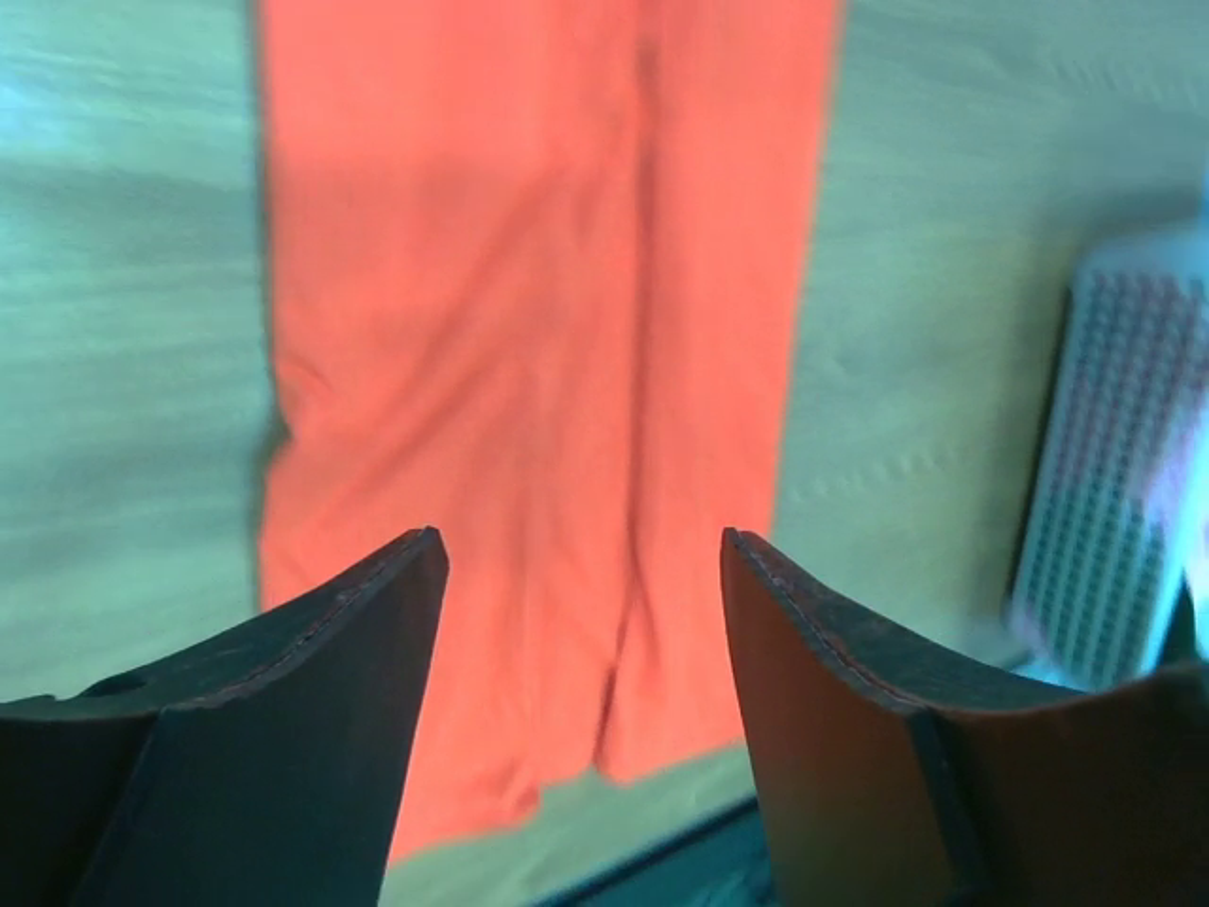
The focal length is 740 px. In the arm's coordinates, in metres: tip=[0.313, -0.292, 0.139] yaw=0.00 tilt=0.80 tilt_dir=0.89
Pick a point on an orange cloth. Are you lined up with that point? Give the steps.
Orange cloth: at (539, 203)
Spot straight below the gripper: (392, 422)
Error right in the image ~ 0.057 m
Error up in the image ~ 0.071 m
Image right, in the arm's axes = (cos(yaw), sin(yaw)) = (cos(0.00), sin(0.00)) = (1.000, 0.000)
Image up, in the arm's axes = (-sin(yaw), cos(yaw)) = (0.000, 1.000)
Move = error right * image right + error up * image up = 0.057 * (1.000, 0.000) + 0.071 * (0.000, 1.000) = (0.057, 0.071) m
Goal = tip + move = (0.313, -0.292) + (0.057, 0.071) = (0.370, -0.221) m
Distance to move = sqrt(0.057**2 + 0.071**2) = 0.091 m
Lined up (within 0.02 m)? 0.091 >= 0.02, so no
